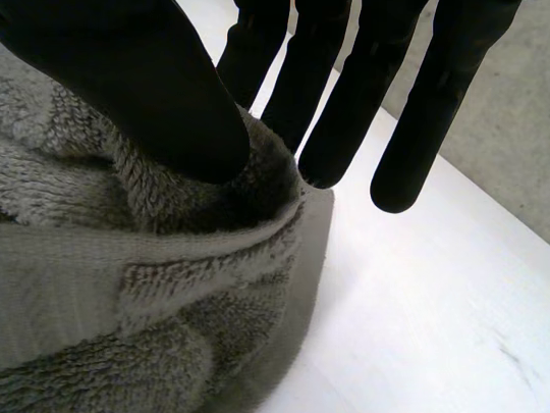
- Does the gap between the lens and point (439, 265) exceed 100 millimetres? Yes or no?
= Yes.
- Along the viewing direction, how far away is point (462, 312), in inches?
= 12.0
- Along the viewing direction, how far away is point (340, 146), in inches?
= 5.4
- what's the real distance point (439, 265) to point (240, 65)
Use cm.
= 26.3
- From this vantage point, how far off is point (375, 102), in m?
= 0.136
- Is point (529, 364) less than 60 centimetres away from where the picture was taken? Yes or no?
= Yes.
